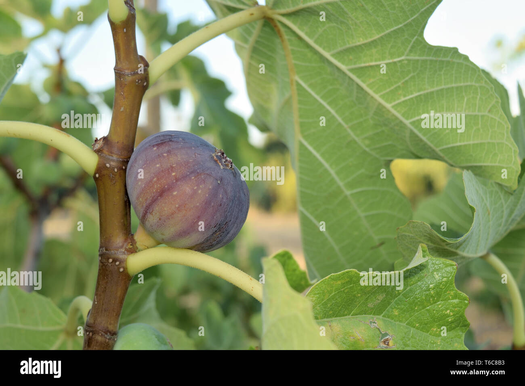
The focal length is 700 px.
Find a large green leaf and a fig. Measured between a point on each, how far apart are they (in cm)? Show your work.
Large green leaf: at (395, 308), depth: about 27.7 cm
Fig: at (187, 191), depth: about 26.4 cm
Offset across the image: about 9.4 cm
Depth offset = 27.7 - 26.4 = 1.3 cm
Straight-line distance = sqrt(offset across the image^2 + depth offset^2) = sqrt(9.4^2 + 1.3^2) = 9.5 cm
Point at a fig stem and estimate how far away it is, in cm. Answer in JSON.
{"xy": [194, 262], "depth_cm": 26.5}
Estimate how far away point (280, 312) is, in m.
0.224
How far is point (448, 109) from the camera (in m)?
0.331
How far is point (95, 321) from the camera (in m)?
0.275
